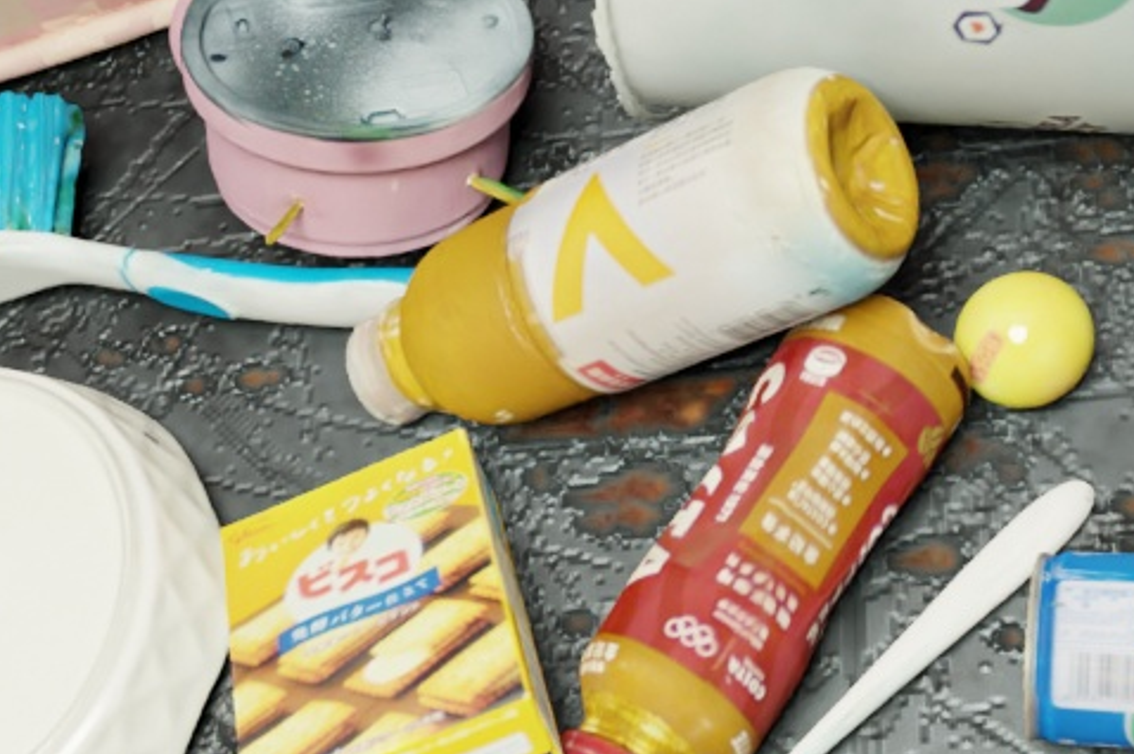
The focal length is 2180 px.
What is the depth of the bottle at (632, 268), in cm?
65.9
